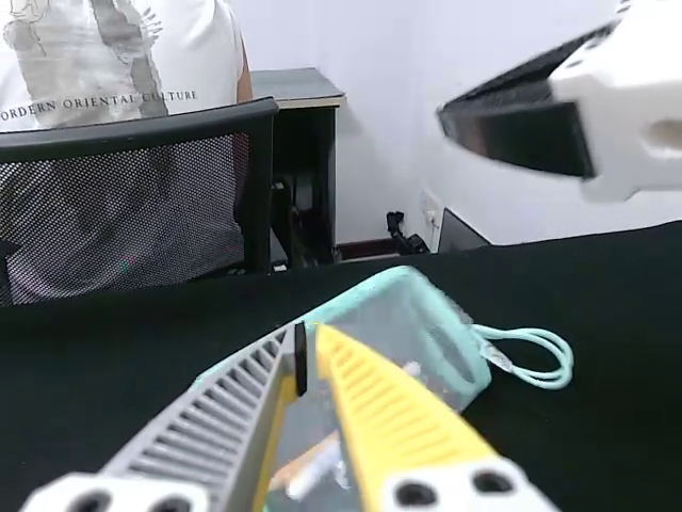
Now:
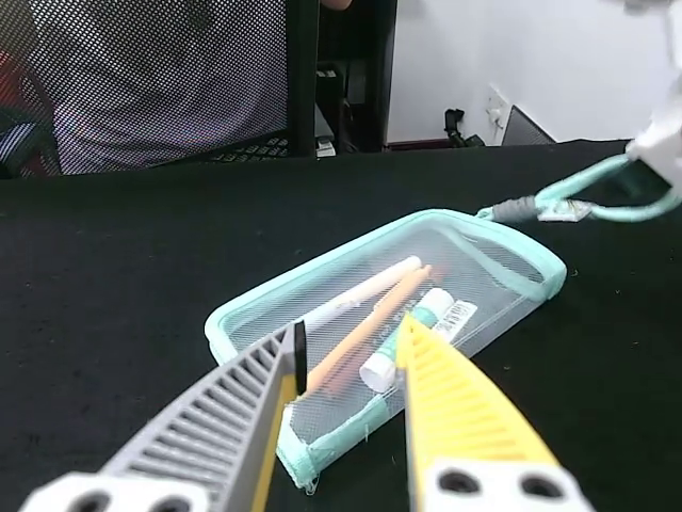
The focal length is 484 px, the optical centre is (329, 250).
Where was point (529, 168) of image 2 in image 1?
[453, 275]
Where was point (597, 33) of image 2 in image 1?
hidden
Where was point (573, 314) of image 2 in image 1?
[499, 404]
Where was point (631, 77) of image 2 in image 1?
[540, 180]
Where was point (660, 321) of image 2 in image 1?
[570, 404]
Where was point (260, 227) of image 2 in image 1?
[223, 347]
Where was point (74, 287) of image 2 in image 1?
[50, 420]
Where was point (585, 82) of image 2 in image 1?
[503, 185]
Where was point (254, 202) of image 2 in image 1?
[216, 323]
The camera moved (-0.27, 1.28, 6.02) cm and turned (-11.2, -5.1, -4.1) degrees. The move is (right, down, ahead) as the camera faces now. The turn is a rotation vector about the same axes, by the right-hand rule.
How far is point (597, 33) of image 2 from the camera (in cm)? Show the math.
In image 1: hidden, so can't triangulate
Depth by eye ≈ 111.9 cm
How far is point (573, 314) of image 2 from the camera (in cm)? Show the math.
In image 1: (499, 404)
Lens distortion: small
With the camera's turn undone = (499, 404) rotated by (11.2, 5.1, 4.1) degrees = (532, 321)
Disparity in x = 532 - 573 = -41 px
Pixels from centre = 532 - 329 = 203 px
Depth = (focal length · move right - pixels from centre · move ahead) / disparity = (484 · (-0.27) - 203 · 6.02) / (-41) = (-130.68 - 1222.06) / (-41) = -1352.74 / (-41) = 33.0 cm
